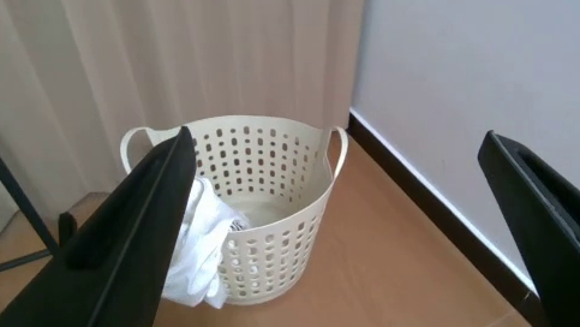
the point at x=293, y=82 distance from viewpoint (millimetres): 1238
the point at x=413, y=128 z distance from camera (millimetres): 1129
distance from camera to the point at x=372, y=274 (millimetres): 1012
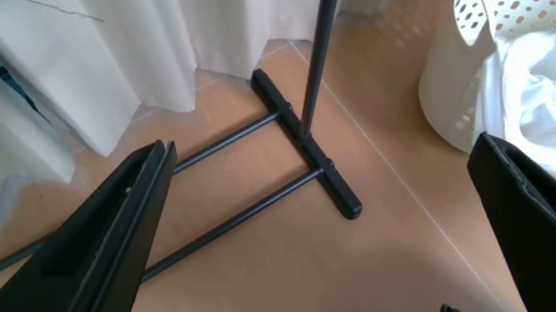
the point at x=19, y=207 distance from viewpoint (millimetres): 849
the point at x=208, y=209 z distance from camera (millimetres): 856
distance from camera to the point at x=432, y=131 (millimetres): 944
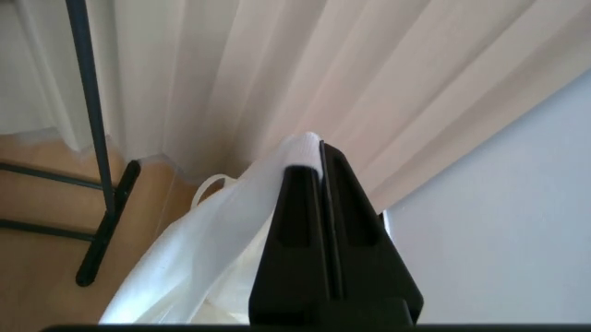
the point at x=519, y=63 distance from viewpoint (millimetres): 685
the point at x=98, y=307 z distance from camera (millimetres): 787
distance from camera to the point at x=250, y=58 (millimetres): 724
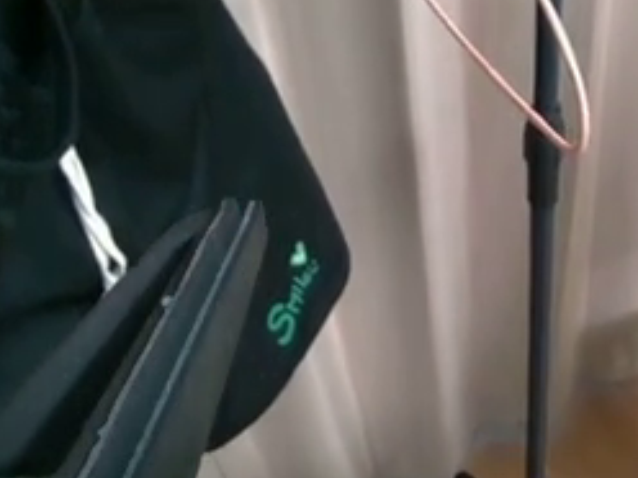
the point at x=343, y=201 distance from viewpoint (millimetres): 947
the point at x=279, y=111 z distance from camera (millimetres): 733
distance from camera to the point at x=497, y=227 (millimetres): 1093
